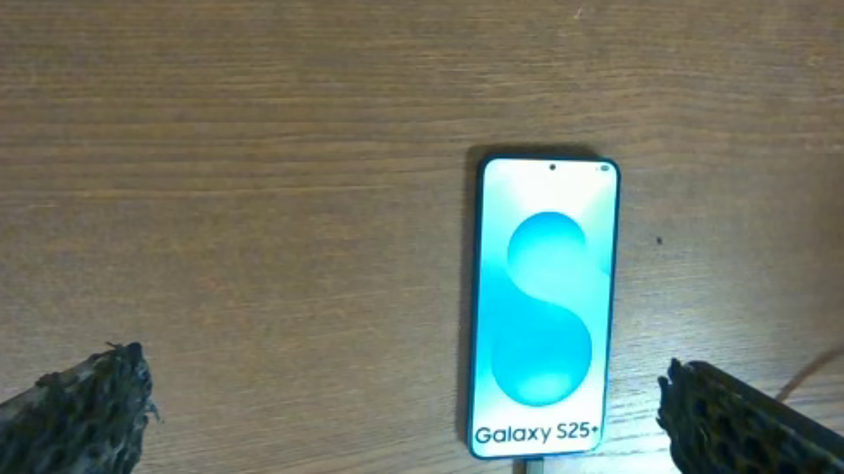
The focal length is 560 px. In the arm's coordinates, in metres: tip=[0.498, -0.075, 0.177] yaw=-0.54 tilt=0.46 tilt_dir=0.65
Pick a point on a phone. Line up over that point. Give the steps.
Phone: pixel (547, 199)
Where the gripper would land: (347, 245)
Gap right in the picture ≈ 0.101 m
Gap up in the picture ≈ 0.023 m
Picture right, in the arm's axes = (cos(yaw), sin(yaw)) = (cos(-0.54), sin(-0.54)) = (0.858, -0.514)
Picture up, in the arm's axes = (-sin(yaw), cos(yaw)) = (0.514, 0.858)
Move = gap right · picture right + gap up · picture up = 0.101 · (0.858, -0.514) + 0.023 · (0.514, 0.858) = (0.098, -0.032) m
Goal = tip + move = (0.498, -0.075) + (0.098, -0.032) = (0.596, -0.107) m
Length of the move = √(0.098² + (-0.032)²) = 0.103 m
Lined up before moving (within 0.02 m)? 0.103 ≥ 0.02, so no
